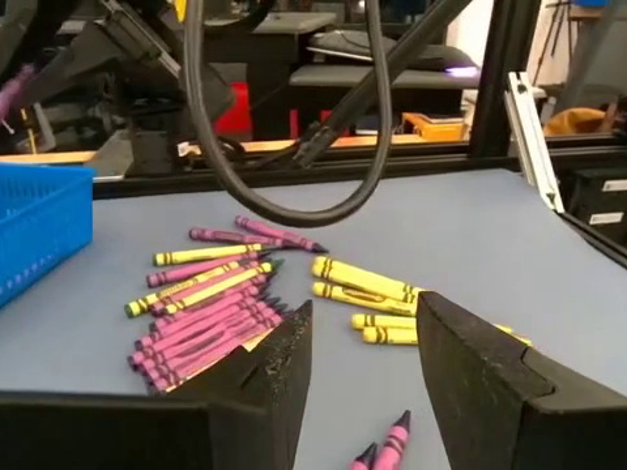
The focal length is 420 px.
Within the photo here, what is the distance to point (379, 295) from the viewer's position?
270 millimetres

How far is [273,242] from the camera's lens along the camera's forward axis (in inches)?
13.16

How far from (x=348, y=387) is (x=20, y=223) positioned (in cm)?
22.4

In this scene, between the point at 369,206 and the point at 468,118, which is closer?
the point at 369,206

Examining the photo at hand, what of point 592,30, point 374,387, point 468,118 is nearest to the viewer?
point 374,387

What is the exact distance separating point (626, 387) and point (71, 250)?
36.6 cm

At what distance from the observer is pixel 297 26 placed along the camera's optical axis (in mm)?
688

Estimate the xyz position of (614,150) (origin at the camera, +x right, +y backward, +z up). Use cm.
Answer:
(36.3, -50.4, 10.2)

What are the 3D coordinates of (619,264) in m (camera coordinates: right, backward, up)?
(0.233, -0.317, -0.022)

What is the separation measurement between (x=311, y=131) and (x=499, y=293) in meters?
0.243

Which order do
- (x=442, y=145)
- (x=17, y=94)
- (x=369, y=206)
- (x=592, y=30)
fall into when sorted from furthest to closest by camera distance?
(x=592, y=30) > (x=442, y=145) > (x=369, y=206) > (x=17, y=94)

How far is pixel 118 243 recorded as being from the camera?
340 mm

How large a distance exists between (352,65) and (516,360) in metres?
0.779

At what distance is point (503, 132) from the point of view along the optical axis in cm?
46.0

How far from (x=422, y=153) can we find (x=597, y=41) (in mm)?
1121

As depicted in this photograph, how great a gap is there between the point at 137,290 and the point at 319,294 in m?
0.123

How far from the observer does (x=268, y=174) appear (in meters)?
0.433

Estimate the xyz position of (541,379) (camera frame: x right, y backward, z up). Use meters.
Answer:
(0.034, -0.061, -0.021)

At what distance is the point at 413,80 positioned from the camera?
0.699m

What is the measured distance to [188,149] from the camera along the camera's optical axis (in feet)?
1.475

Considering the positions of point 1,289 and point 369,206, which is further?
point 369,206

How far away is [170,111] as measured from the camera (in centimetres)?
40.7

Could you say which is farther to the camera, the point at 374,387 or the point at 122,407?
the point at 374,387
